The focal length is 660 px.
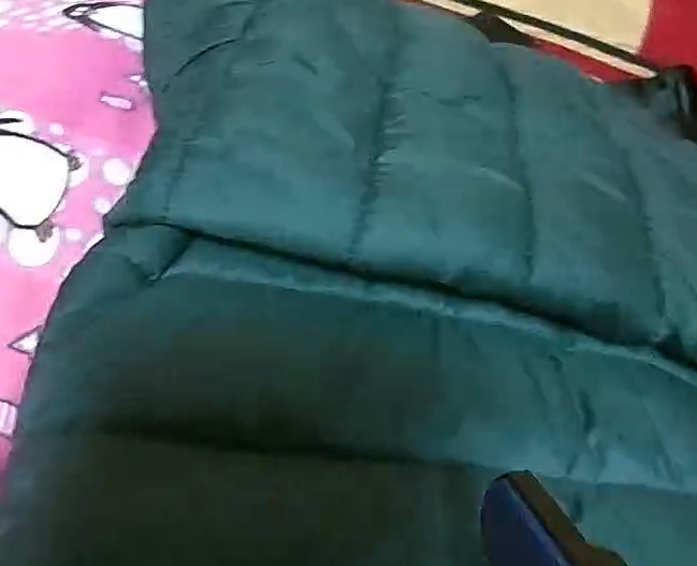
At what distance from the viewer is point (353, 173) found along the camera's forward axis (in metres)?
0.175

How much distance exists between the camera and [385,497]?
5.21 inches

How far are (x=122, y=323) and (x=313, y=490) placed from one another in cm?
5.3

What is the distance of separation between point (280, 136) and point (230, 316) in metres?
0.056

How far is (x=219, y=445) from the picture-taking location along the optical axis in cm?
12.8

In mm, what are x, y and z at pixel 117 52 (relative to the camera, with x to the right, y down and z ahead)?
(-97, -102, 263)

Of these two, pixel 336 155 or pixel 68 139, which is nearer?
pixel 336 155

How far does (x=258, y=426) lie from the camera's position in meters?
0.133

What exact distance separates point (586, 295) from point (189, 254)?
0.107 meters

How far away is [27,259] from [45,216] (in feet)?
0.063

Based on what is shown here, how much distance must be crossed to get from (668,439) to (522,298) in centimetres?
6.1

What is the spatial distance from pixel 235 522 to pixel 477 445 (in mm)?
60

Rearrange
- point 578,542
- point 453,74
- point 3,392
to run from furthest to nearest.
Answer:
point 453,74
point 3,392
point 578,542

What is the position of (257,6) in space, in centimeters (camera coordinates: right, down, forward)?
(-2.8, -9.4, 21.1)

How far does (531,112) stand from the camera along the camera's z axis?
0.224 meters

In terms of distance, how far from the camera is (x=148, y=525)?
0.112m

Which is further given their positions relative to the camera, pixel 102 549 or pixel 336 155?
pixel 336 155

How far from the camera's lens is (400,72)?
21.4cm

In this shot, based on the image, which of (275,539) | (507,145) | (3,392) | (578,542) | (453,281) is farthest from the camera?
(507,145)

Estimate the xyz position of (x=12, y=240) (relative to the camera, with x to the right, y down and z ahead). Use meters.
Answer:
(-0.095, -0.013, 0.172)

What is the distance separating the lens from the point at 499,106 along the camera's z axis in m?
0.218

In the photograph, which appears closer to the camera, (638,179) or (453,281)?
(453,281)

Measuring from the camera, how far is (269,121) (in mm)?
177
